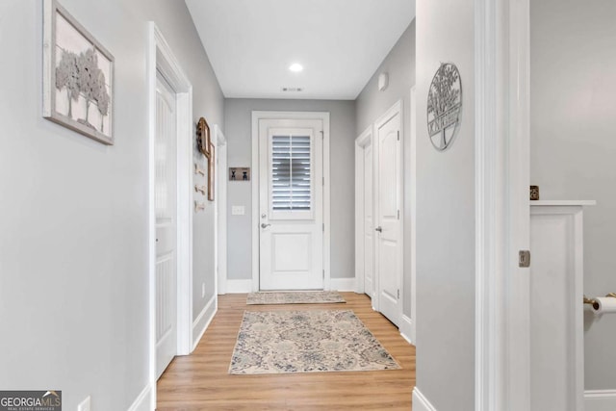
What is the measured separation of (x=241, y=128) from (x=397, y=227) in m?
2.71

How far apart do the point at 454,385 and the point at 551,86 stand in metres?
1.50

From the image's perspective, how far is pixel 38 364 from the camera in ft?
3.42

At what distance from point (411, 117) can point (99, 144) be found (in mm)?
2438

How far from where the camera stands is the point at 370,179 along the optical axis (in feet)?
15.0

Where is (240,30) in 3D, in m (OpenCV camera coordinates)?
(-0.59, -1.52, 3.22)

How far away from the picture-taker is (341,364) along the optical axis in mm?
2594

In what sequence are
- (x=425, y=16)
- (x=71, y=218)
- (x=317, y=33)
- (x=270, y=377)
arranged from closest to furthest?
(x=71, y=218), (x=425, y=16), (x=270, y=377), (x=317, y=33)

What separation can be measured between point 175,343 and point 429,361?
73.8 inches

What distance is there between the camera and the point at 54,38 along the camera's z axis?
107cm

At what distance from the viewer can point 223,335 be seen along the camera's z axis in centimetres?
328

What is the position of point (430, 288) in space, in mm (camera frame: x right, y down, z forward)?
(585, 394, 1771)

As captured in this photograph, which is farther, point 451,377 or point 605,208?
point 605,208

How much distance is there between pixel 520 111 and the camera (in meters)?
1.26

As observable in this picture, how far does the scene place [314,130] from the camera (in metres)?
5.17

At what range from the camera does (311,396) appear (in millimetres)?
2148

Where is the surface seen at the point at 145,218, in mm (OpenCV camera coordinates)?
(-824, 64, 1888)

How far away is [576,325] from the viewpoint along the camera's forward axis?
1.39 m

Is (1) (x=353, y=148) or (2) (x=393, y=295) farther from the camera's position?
(1) (x=353, y=148)

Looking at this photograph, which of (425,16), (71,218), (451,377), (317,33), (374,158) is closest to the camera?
(71,218)

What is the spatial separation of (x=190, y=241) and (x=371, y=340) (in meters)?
1.68

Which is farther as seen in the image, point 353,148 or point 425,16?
point 353,148

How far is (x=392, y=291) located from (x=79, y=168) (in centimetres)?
305
